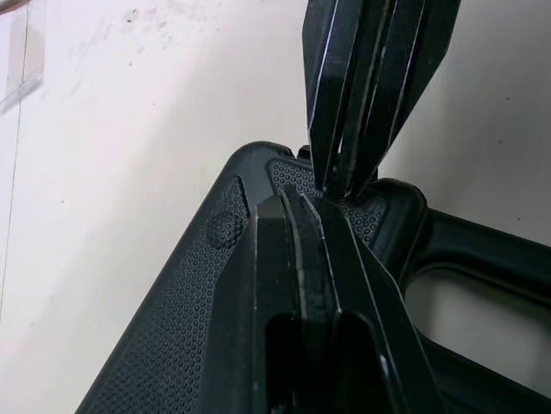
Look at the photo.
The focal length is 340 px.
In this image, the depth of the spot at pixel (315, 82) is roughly 0.085 metres.
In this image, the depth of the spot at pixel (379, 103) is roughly 0.082 metres.
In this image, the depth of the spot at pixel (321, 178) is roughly 0.097 metres.
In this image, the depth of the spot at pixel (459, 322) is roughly 0.104 metres.
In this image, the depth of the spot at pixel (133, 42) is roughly 0.286 metres.
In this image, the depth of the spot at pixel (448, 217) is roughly 0.100 metres.
